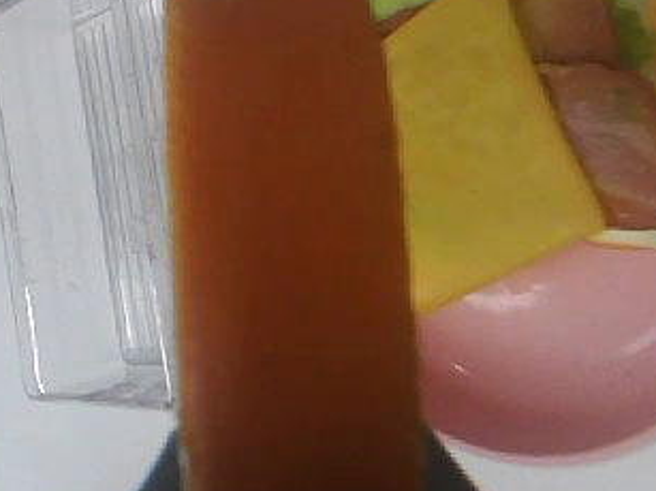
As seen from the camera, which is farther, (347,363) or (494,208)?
(494,208)

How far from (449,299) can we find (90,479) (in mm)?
321

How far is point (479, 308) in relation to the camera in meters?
0.35

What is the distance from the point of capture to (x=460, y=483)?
10.2cm

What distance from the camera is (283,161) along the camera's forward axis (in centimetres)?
8.0

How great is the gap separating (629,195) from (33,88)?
37.7 centimetres

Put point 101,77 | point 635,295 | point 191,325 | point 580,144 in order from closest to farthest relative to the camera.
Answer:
1. point 191,325
2. point 580,144
3. point 635,295
4. point 101,77

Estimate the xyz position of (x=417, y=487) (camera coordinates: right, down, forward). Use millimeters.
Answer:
(7, 19, 84)

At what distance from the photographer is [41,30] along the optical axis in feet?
1.78

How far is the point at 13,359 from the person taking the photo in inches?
24.54

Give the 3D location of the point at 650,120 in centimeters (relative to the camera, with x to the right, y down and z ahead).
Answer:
(7.7, -3.0, 25.9)

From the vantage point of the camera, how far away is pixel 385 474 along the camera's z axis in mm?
82

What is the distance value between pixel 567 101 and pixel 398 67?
0.190 ft

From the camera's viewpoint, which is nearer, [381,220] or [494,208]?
[381,220]

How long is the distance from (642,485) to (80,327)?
319 mm

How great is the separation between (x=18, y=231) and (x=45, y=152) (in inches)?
1.79

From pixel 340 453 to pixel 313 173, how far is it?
0.070 feet

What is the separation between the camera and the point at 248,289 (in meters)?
0.08

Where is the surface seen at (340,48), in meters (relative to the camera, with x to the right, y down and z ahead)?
(0.001, -0.015, 0.083)

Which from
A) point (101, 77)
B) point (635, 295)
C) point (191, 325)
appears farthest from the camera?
point (101, 77)

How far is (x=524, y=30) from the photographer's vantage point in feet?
0.94

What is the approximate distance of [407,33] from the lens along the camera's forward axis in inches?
12.30

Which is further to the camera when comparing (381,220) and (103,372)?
(103,372)
